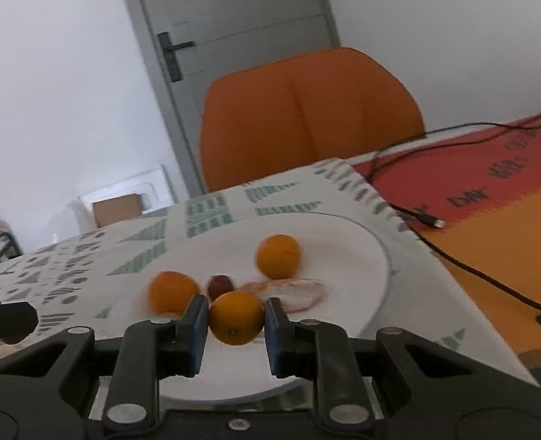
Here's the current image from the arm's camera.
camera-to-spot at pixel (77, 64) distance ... 147 cm
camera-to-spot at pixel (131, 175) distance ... 171 cm
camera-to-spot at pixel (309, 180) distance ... 51 cm
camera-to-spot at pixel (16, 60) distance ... 139 cm
